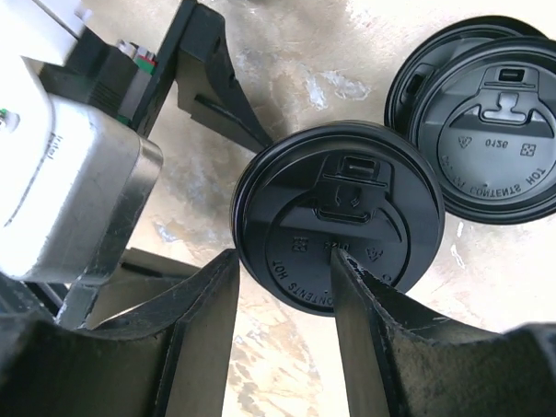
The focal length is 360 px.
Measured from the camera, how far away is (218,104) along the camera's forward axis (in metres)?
0.189

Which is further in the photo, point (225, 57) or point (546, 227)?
point (546, 227)

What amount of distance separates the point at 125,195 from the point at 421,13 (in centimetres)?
19.8

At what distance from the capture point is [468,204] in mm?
202

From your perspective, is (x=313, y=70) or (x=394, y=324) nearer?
(x=394, y=324)

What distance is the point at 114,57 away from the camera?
0.087 meters

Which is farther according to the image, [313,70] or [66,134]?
[313,70]

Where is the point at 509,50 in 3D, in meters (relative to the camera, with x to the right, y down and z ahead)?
(0.115, -0.079, 0.176)

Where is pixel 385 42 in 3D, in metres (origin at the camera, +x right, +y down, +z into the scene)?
(0.064, -0.099, 0.216)

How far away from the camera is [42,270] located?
8.3cm

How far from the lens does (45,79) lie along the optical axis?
3.31 inches

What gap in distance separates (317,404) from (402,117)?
247mm

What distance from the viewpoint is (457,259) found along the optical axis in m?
0.237

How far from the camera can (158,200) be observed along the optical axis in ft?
0.988

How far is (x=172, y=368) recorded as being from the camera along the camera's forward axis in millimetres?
66

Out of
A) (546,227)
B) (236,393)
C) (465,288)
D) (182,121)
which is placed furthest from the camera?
(236,393)

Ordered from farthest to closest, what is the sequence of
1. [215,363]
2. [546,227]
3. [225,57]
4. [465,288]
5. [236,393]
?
1. [236,393]
2. [465,288]
3. [546,227]
4. [225,57]
5. [215,363]

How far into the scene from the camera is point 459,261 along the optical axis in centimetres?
23.7

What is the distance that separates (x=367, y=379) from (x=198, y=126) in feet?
0.749

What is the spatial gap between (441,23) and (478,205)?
0.348ft

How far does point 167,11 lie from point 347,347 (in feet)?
0.823

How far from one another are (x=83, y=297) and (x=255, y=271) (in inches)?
2.69

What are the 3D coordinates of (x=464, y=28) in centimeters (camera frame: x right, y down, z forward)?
(9.5, -9.2, 18.1)
